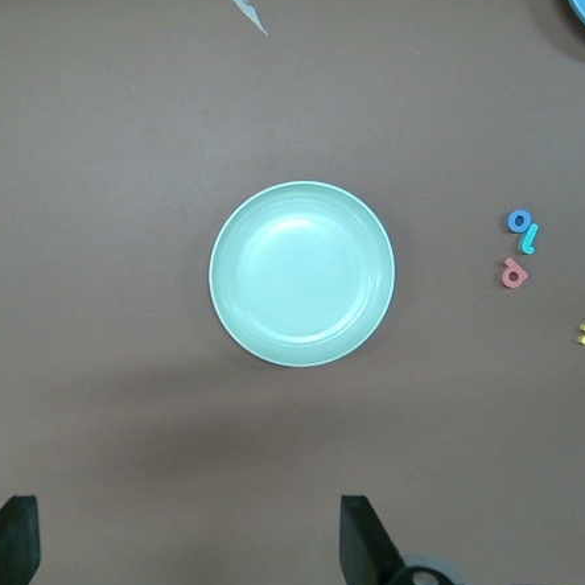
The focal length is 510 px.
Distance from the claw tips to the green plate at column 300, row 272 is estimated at 42.1 cm.
